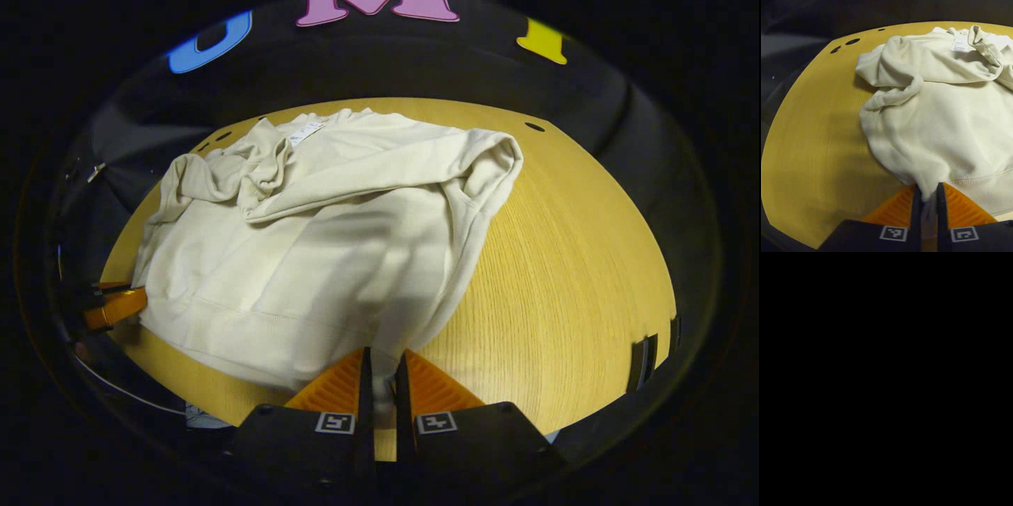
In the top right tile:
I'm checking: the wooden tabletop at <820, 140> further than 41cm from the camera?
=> Nope
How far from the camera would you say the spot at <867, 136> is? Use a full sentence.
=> The scene depth at the spot at <867, 136> is 18.7cm.
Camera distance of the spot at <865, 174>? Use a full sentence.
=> From the lens, the spot at <865, 174> is about 16.5cm away.
